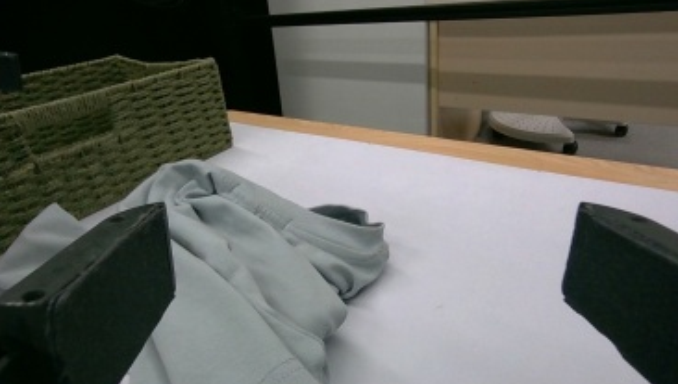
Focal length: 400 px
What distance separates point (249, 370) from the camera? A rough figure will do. ~16 cm.
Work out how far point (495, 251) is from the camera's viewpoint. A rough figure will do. ~30 cm.
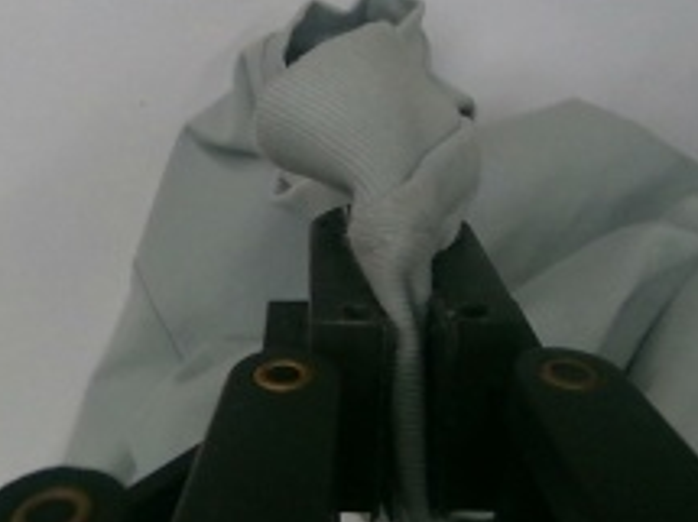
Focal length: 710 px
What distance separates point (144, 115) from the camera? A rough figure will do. ~25 cm.
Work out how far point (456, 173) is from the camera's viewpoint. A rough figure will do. ~11 cm.
